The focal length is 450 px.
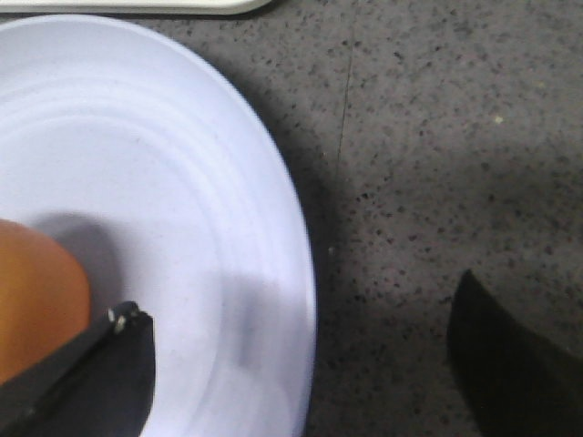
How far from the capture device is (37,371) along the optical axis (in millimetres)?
81

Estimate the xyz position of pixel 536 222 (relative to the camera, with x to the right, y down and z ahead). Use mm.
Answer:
(83, 5, 153)

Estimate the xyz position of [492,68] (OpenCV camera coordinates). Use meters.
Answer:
(0.075, -0.052, 0.168)

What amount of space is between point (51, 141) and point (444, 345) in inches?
6.96

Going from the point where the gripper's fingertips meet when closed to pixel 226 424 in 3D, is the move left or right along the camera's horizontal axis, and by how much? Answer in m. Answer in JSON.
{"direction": "left", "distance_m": 0.024}

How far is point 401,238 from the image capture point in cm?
16.1

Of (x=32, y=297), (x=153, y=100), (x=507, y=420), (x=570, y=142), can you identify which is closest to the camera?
(x=507, y=420)

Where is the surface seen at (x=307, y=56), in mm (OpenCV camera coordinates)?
(8, -62, 185)

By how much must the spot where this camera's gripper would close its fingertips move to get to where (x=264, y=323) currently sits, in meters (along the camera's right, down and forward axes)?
(-0.011, 0.007, 0.036)

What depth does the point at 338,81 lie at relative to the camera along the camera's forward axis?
0.180 metres

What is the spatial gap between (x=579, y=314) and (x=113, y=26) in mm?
189

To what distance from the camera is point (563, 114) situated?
0.521 ft

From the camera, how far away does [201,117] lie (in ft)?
0.548

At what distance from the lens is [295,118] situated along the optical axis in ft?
0.590

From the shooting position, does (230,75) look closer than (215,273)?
No

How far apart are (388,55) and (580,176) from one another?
81mm

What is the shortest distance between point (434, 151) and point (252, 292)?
83 mm

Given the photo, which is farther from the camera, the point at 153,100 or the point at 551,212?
the point at 153,100

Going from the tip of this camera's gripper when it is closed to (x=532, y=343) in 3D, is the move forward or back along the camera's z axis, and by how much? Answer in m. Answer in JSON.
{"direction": "back", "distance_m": 0.031}

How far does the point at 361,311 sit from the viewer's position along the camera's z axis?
0.158 m

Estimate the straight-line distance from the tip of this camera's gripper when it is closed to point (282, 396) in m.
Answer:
0.033

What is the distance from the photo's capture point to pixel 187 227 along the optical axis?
0.176 m

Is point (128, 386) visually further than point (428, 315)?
No

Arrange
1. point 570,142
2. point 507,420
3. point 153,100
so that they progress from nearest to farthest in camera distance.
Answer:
1. point 507,420
2. point 570,142
3. point 153,100

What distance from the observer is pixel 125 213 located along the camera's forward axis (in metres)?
0.183

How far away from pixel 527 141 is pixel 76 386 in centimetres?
15.5
